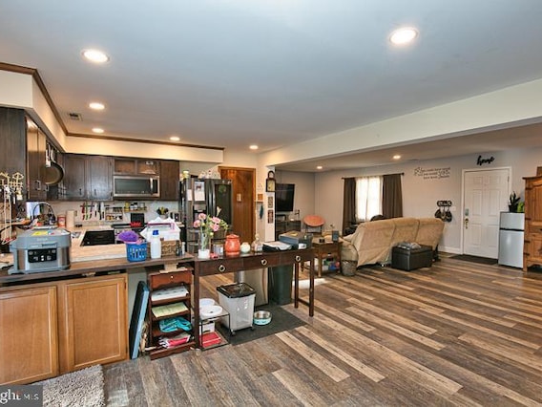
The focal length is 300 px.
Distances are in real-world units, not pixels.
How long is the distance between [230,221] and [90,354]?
3872mm

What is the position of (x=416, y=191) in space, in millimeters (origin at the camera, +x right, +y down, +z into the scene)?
(4008, -328, 8042)

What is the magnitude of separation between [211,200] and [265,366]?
3.83 meters

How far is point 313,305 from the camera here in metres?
3.55

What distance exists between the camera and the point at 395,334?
303cm

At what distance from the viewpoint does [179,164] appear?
20.9ft

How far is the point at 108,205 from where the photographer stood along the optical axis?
19.5 ft

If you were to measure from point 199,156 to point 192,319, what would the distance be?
13.6ft

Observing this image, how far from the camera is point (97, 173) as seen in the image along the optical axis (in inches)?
220

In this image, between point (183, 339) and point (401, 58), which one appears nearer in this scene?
point (401, 58)

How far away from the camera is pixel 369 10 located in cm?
173

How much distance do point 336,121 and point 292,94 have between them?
130 cm

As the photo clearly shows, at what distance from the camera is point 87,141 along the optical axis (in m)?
5.48

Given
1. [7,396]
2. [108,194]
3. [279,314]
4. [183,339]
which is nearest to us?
[7,396]

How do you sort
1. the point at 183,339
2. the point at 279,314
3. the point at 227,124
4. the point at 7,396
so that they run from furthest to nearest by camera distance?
the point at 227,124
the point at 279,314
the point at 183,339
the point at 7,396

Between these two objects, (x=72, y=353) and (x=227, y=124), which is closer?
(x=72, y=353)

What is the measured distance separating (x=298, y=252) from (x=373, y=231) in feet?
8.36

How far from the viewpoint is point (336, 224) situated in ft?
34.2

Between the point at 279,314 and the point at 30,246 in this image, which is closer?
the point at 30,246

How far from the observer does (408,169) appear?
323 inches

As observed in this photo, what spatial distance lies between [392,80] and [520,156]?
5416 millimetres

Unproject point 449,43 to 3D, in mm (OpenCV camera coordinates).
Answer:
(1269, -1131, 2062)

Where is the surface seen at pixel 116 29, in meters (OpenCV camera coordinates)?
(-1.01, -1.15, 2.00)
